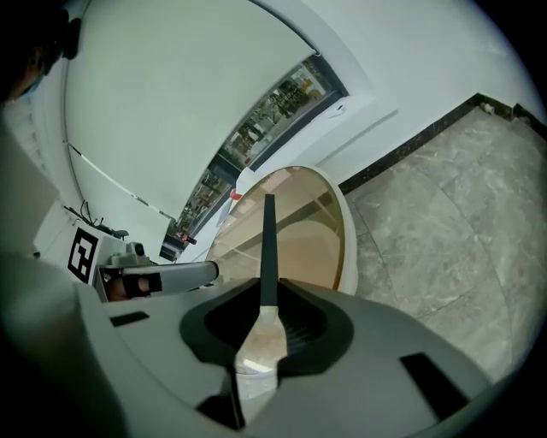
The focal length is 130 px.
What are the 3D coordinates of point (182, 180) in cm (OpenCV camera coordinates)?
(-67.4, -28.1, 84.7)

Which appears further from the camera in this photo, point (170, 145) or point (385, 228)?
point (170, 145)

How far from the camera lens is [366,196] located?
0.596 metres

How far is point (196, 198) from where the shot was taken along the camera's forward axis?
4.288ft

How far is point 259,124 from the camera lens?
31.90 inches

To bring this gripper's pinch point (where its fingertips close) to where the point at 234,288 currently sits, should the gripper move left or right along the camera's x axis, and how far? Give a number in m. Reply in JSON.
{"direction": "left", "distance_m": 0.019}

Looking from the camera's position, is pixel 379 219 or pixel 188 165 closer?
pixel 379 219

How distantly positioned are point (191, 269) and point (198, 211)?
1580mm

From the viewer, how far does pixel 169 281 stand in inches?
4.05

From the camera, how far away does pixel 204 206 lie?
137.6 centimetres

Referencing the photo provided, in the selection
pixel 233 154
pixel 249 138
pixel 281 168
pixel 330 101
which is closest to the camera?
pixel 281 168

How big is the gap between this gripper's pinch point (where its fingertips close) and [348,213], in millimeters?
150

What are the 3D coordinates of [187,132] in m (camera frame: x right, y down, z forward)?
(-0.494, -0.499, 0.601)

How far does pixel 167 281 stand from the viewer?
102 mm

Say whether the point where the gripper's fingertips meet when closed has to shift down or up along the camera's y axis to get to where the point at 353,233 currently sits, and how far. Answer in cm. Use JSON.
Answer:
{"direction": "up", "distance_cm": 3.0}

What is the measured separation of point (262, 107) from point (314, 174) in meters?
0.801

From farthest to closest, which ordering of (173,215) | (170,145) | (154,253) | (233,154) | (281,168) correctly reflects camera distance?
(154,253)
(173,215)
(233,154)
(170,145)
(281,168)

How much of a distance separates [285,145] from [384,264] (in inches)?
31.68

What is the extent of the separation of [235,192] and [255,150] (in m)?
0.407

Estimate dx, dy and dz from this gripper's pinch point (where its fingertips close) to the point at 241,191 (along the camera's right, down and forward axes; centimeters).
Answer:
(-17.5, -20.9, 65.2)

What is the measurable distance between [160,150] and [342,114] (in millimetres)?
1088

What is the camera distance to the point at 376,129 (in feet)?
1.371

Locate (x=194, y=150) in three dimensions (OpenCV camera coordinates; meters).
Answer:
(-0.484, -0.415, 0.691)

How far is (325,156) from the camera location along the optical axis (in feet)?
1.752

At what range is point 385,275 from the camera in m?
0.380

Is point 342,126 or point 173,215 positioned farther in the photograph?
point 173,215

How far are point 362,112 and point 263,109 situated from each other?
2.090 feet
